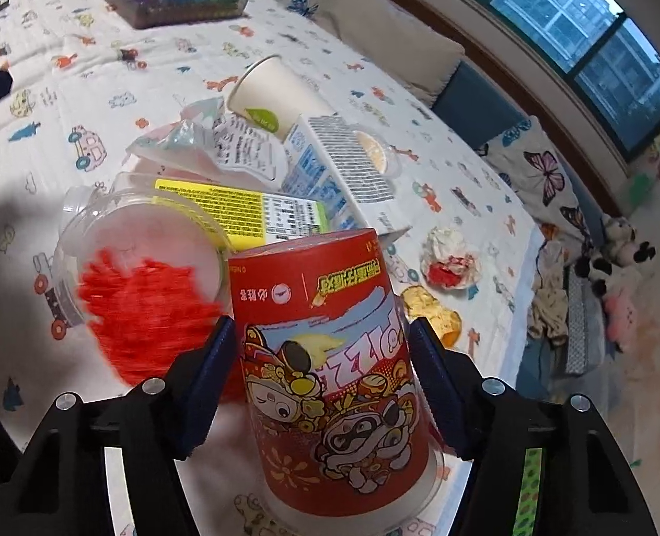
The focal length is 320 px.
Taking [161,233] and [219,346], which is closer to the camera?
[219,346]

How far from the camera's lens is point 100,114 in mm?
204

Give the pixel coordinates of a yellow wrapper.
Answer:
[430,310]

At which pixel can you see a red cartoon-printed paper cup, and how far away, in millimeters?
[331,362], 93 millimeters

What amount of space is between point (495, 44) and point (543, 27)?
40.5 centimetres

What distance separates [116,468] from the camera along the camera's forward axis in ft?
0.378

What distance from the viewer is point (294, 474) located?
0.099 m

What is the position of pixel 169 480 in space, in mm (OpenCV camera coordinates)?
(-30, 42, 46)

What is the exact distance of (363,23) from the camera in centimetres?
94.2

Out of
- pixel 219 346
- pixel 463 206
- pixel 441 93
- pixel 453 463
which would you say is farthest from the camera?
pixel 441 93

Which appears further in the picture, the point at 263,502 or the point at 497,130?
the point at 497,130

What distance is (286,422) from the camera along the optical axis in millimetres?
97

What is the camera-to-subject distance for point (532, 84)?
4.469 ft

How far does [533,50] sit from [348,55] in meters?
1.623

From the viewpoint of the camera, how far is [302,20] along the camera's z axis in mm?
516

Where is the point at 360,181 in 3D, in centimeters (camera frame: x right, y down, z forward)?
(2.1, -5.8, 20.9)

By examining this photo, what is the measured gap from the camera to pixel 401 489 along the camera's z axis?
0.334 feet

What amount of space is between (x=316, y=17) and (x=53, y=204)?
1.265 m

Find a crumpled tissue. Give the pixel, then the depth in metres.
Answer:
(449, 263), 0.261 metres

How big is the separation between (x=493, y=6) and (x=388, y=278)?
2.215m
